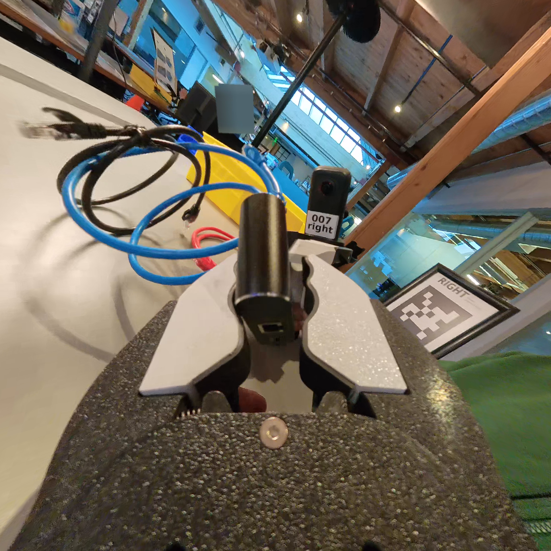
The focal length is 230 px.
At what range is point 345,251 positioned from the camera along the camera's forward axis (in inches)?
8.32

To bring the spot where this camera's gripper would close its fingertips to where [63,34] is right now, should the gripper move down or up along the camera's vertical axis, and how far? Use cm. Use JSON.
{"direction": "up", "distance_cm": 150.4}

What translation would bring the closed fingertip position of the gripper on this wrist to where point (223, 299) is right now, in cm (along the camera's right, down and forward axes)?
(-2.0, 2.0, -5.1)

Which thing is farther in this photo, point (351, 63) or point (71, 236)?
point (351, 63)

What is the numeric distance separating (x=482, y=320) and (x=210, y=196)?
0.704 m

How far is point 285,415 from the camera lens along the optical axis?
0.169 ft

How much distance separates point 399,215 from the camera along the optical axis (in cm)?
166.4

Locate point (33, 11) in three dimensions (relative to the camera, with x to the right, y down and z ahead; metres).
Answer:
(-1.416, -1.549, 1.354)

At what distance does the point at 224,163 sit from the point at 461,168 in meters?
5.972

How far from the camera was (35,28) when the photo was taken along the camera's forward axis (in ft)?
3.794

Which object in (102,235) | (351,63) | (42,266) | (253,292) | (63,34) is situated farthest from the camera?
(351,63)

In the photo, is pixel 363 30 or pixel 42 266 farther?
pixel 363 30

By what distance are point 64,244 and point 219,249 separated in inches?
5.29

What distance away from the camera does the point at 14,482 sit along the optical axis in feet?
0.288

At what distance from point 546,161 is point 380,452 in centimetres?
452.4

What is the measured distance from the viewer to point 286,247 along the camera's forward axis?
3.93 inches

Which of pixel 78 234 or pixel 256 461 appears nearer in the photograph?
pixel 256 461

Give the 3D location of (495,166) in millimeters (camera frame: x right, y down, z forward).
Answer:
(3515, -1752, 3699)

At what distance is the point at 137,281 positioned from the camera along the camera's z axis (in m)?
0.204

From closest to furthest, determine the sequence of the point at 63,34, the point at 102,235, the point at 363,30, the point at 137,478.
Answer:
the point at 137,478, the point at 102,235, the point at 363,30, the point at 63,34

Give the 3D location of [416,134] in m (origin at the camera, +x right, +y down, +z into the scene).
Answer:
(2.663, -2.673, 4.373)

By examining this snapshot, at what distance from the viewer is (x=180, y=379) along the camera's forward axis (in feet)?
0.209

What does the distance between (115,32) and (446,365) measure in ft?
19.221

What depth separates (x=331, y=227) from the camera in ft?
0.938

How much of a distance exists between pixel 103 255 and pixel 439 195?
6.117m

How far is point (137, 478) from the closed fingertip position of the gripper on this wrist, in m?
0.114

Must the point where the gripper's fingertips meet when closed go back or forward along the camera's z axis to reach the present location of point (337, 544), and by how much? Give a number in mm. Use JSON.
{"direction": "back", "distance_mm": 107}
